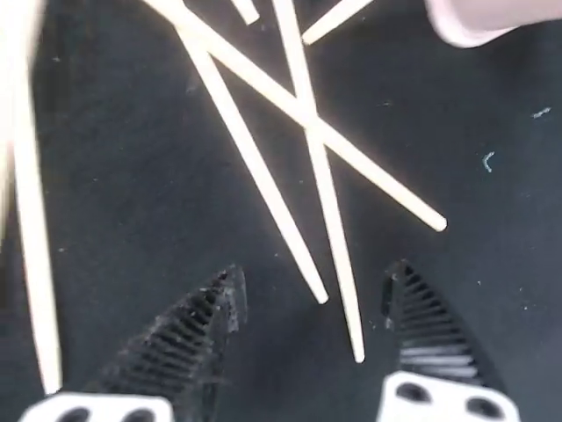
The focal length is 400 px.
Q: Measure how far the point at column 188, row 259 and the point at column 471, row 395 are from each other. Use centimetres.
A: ~10.5 centimetres
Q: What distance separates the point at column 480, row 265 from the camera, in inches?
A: ~7.8 inches
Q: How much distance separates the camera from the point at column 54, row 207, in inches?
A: ~5.2 inches
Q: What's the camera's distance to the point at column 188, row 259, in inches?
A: ~5.9 inches
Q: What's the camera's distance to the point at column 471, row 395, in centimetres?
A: ~7.4 centimetres
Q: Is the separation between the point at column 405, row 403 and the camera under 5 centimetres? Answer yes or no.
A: No
